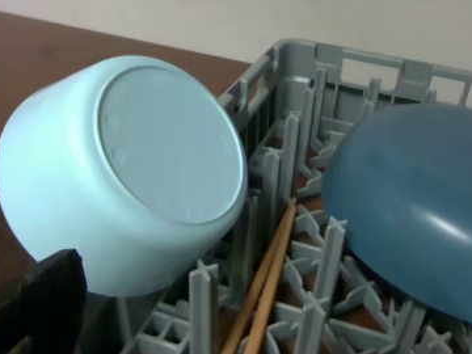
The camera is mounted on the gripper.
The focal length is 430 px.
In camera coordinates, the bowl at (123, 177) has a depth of 16.8 centimetres.
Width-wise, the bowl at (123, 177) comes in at 11.1 centimetres.
